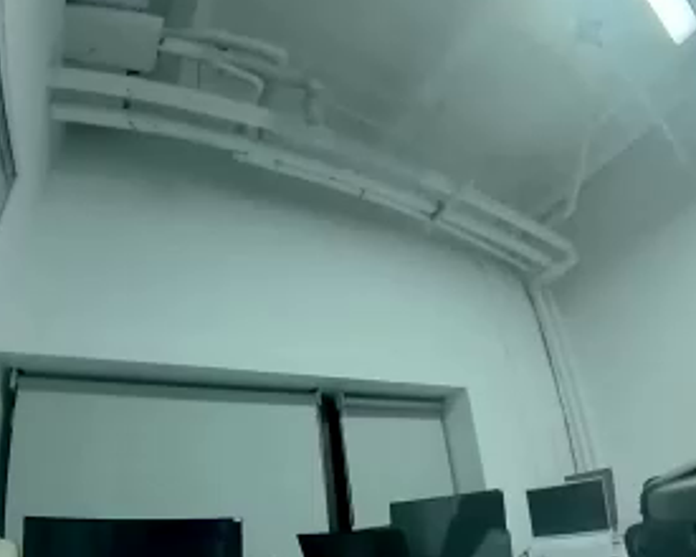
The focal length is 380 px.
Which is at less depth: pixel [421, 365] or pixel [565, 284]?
pixel [421, 365]
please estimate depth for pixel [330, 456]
approximately 1.63 metres
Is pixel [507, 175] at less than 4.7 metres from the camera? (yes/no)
yes
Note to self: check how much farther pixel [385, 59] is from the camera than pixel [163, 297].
approximately 0.94 metres
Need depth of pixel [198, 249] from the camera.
approximately 1.67 metres
